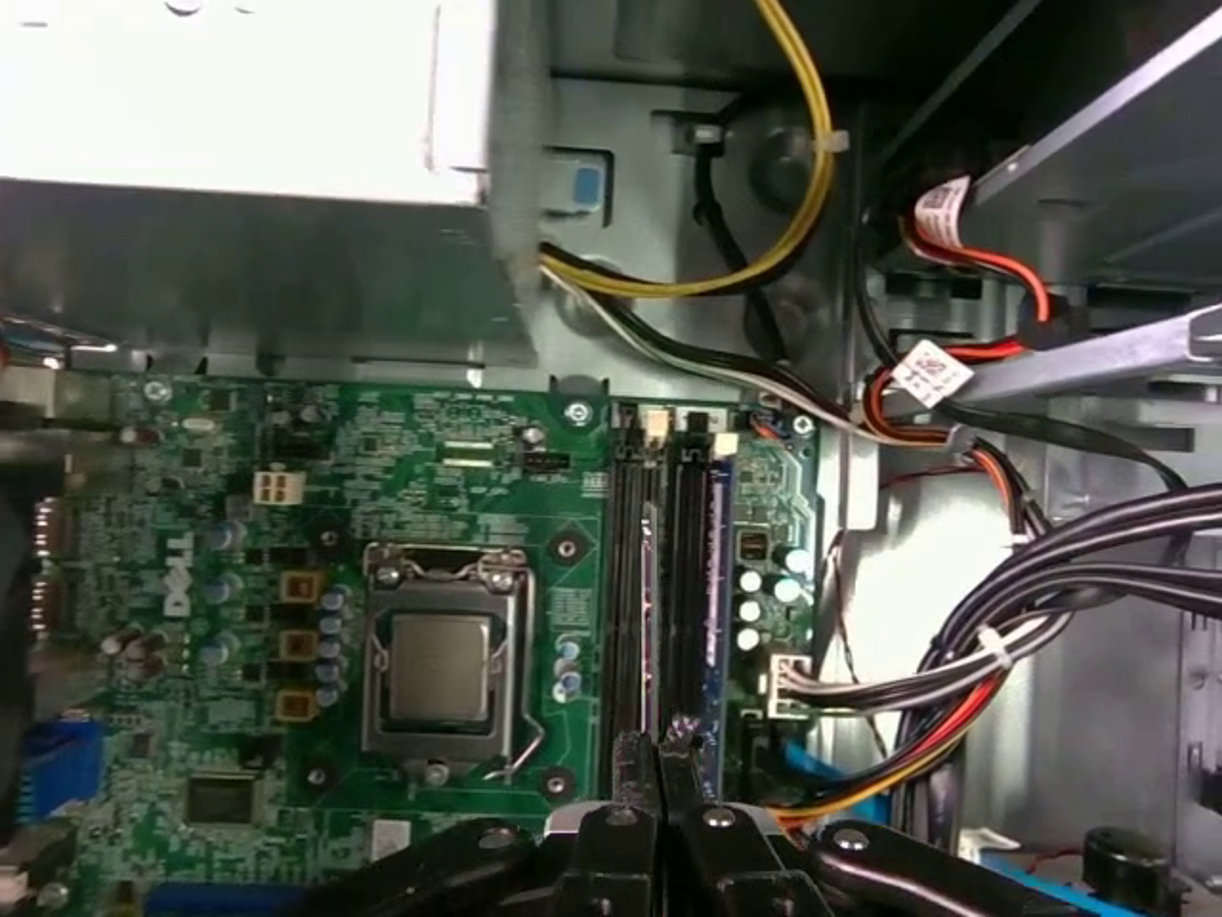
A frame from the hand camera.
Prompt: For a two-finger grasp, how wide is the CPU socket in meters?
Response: 0.050 m

